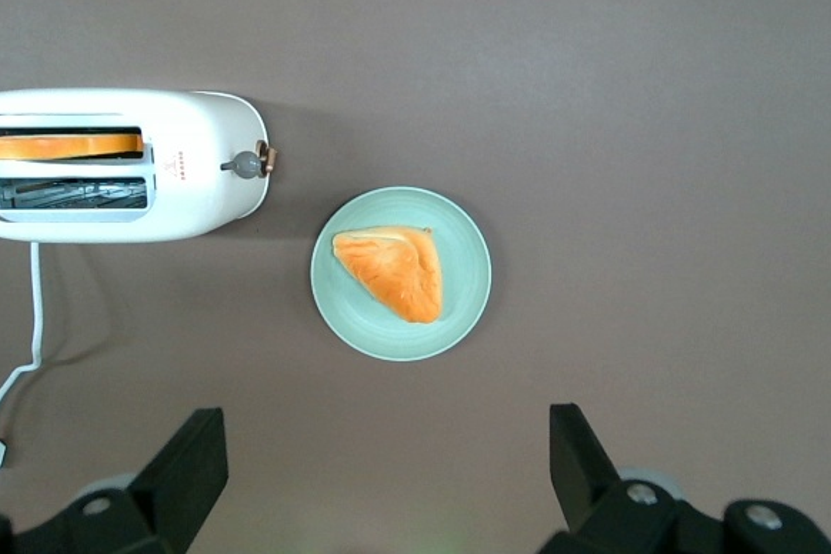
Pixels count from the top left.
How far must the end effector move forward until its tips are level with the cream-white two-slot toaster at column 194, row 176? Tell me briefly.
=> About 0.303 meters.
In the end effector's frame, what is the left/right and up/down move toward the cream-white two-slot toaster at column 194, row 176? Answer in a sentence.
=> I'd say 0.183 meters left and 0.045 meters up.
